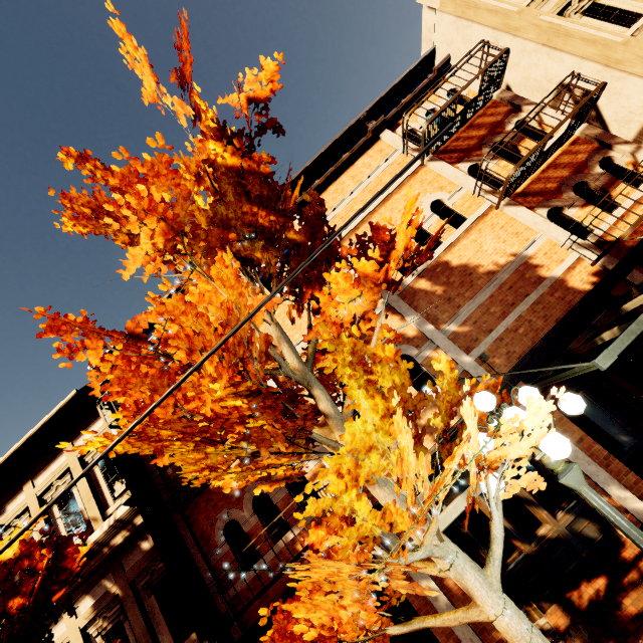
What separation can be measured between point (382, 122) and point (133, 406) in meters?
11.0

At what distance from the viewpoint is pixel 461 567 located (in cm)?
348

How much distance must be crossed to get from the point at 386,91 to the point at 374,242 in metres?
8.64

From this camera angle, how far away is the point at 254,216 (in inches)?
188

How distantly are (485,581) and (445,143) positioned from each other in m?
10.7

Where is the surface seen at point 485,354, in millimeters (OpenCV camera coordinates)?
(3946, 784, 7723)

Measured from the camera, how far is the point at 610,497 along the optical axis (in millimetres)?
6332

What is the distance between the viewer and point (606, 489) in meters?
6.26

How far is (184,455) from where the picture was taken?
3578 mm

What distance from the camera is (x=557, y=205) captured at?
27.6 ft

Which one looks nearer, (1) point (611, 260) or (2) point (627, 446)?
(2) point (627, 446)

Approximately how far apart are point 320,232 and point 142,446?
3739mm

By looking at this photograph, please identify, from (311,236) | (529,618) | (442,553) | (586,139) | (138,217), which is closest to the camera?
(138,217)

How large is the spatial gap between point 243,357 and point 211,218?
2.50 m

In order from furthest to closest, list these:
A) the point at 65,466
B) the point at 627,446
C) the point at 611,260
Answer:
the point at 65,466
the point at 611,260
the point at 627,446

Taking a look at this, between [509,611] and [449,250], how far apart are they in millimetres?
7539

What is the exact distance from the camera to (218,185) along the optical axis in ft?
14.9

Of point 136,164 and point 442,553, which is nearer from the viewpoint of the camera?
point 136,164

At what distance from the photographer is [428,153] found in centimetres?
966

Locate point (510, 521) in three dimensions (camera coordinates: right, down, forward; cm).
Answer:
(399, 422, 677)

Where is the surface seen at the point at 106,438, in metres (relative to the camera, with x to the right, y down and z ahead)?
(-2.04, 1.11, 3.06)

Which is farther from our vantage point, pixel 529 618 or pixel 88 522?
pixel 88 522

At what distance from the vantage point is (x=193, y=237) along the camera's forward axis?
10.8ft
